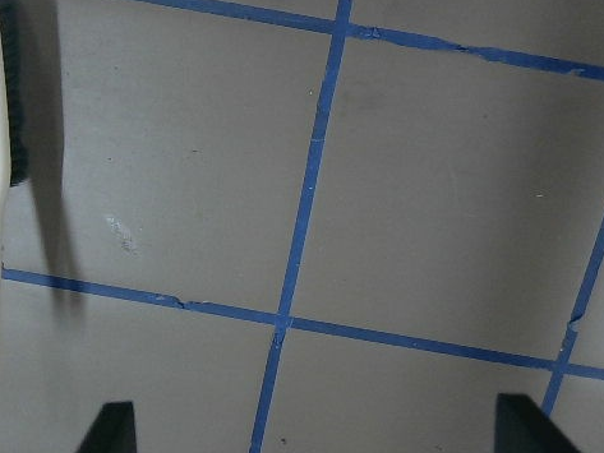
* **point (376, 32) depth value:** 17 inches
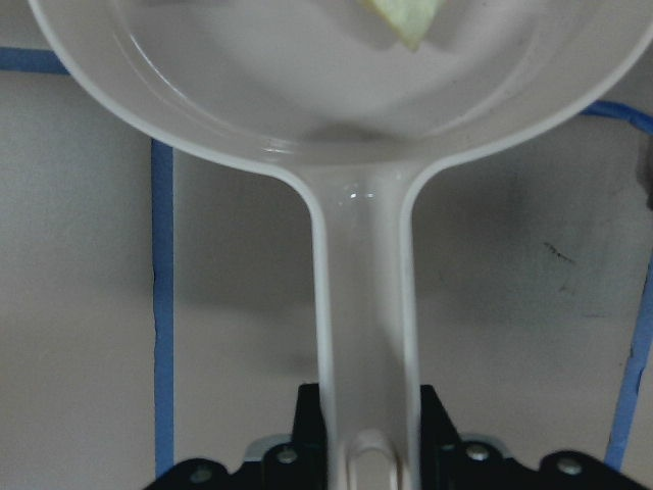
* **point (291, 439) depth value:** 5 inches
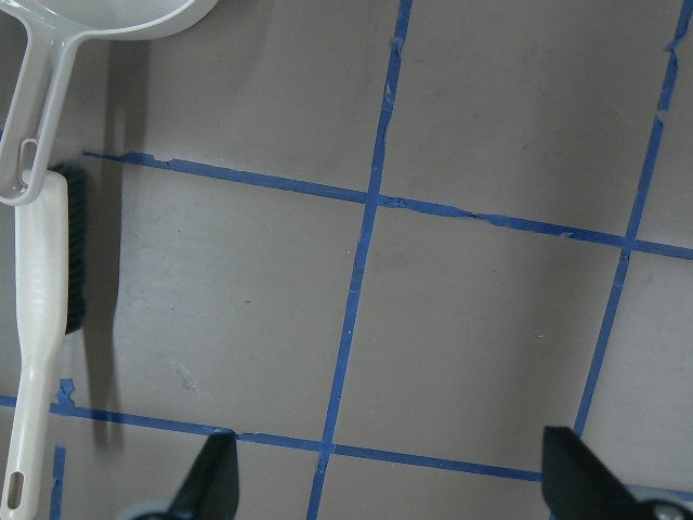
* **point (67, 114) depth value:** 17 inches
